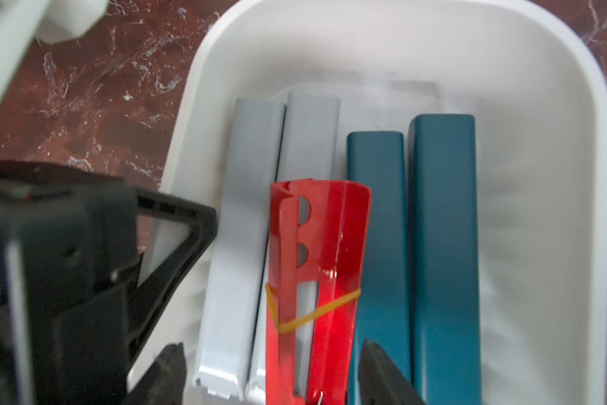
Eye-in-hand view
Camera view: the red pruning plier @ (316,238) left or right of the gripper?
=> Right, no doubt.
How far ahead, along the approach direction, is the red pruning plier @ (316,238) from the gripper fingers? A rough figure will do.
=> The red pruning plier @ (316,238): 6 cm.
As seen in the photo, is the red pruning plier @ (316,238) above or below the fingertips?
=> The red pruning plier @ (316,238) appears above the fingertips in the photo.
